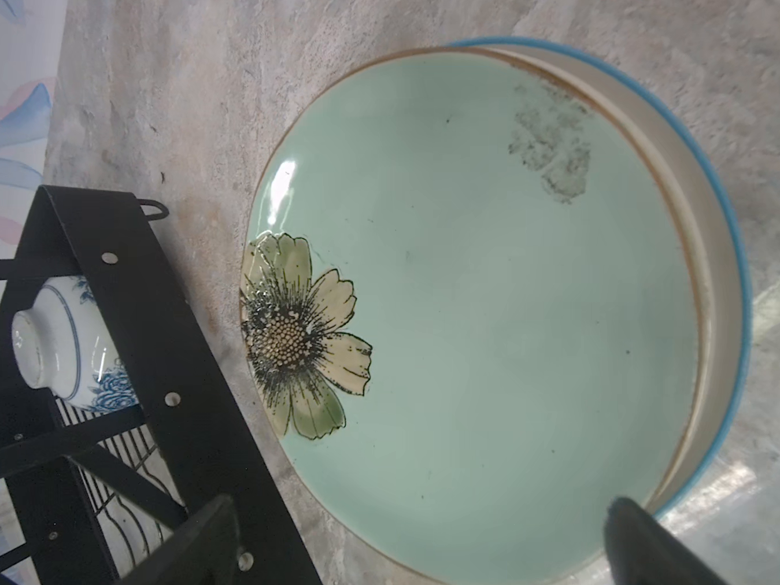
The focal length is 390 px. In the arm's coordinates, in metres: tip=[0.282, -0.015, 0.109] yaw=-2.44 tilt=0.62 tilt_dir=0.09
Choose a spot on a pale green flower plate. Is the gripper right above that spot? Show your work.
Pale green flower plate: pixel (485, 310)
Where the gripper would land: (512, 406)
Error right in the image: about -0.013 m
Error up in the image: about 0.037 m
Image right, in the arm's axes = (cos(yaw), sin(yaw)) = (cos(-2.44), sin(-2.44)) = (-0.764, -0.645)
Image up, in the arm's axes = (-sin(yaw), cos(yaw)) = (0.645, -0.764)
Move = error right * image right + error up * image up = -0.013 * (-0.764, -0.645) + 0.037 * (0.645, -0.764) = (0.034, -0.020) m
Goal = tip + move = (0.282, -0.015) + (0.034, -0.020) = (0.316, -0.035) m
Length of the move = sqrt(0.034^2 + (-0.020)^2) = 0.039 m
Lined up (within 0.02 m)? 0.039 >= 0.02, so no
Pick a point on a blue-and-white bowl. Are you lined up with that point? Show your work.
Blue-and-white bowl: pixel (59, 350)
Where the gripper would land: (512, 406)
Error right in the image: about -0.282 m
Error up in the image: about 0.000 m
Image right, in the arm's axes = (cos(yaw), sin(yaw)) = (cos(-2.44), sin(-2.44)) = (-0.764, -0.645)
Image up, in the arm's axes = (-sin(yaw), cos(yaw)) = (0.645, -0.764)
Move = error right * image right + error up * image up = -0.282 * (-0.764, -0.645) + 0.000 * (0.645, -0.764) = (0.215, 0.182) m
Goal = tip + move = (0.282, -0.015) + (0.215, 0.182) = (0.497, 0.167) m
Length of the move = sqrt(0.215^2 + 0.182^2) = 0.282 m
Lined up (within 0.02 m)? 0.282 >= 0.02, so no
